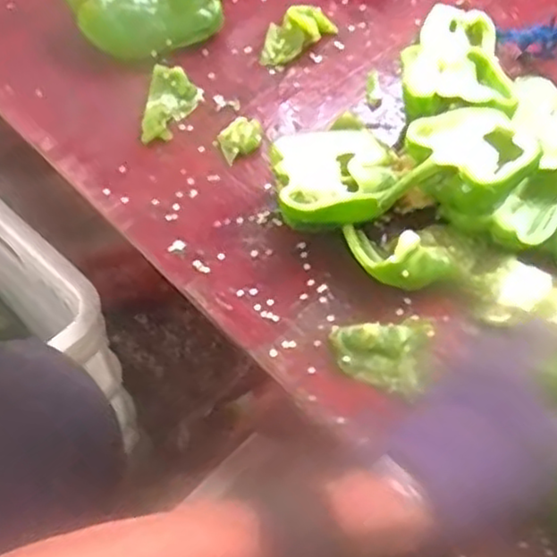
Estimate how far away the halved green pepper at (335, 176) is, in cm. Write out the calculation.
Edge pixels: (271, 170), (400, 170)
True size ≈ 9.1 cm
Size in the image = 400 − 271 = 129 px
Focal length ≈ 700 px
Distance from the camera = focal length × true size / size in the image = 700 × 9.1 / 129 = 49.4 cm
